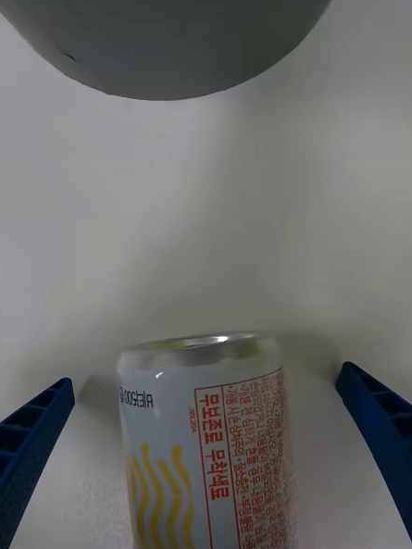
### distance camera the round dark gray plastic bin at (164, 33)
around 0.117 m

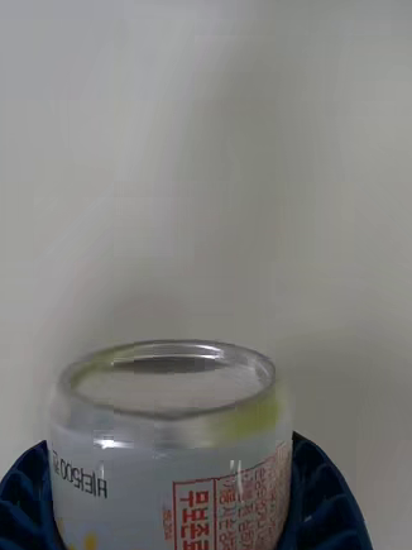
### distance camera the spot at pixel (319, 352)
around 0.169 m

